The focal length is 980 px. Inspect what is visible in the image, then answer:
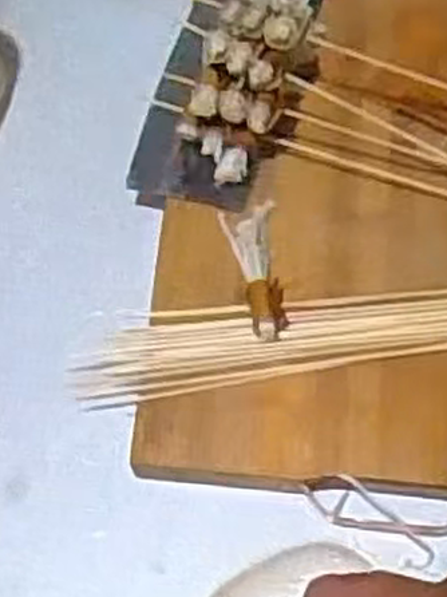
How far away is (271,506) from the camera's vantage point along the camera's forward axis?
61.3 centimetres

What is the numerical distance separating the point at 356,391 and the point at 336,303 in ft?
0.20

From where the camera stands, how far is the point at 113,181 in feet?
2.46

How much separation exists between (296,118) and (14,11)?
0.929 feet

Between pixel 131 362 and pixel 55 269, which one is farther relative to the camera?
pixel 55 269

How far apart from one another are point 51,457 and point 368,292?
235mm

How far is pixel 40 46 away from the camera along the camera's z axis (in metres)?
0.81

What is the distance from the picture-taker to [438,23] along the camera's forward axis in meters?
0.74

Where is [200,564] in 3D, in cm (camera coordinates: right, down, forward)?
(-1.5, 16.6, 60.3)

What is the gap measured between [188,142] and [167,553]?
283mm

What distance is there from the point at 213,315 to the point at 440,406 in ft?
0.51

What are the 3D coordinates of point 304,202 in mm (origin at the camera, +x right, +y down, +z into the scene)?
(55, -65, 684)

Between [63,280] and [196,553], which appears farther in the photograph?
[63,280]

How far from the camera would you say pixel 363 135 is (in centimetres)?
68.6

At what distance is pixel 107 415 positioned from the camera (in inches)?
25.31

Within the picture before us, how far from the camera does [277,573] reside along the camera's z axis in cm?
56.9

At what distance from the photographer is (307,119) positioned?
2.260ft

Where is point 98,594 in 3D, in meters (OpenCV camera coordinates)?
(-0.078, 0.185, 0.596)

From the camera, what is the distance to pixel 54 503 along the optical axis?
0.62 m

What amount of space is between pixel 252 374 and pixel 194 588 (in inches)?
5.45

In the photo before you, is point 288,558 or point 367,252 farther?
point 367,252
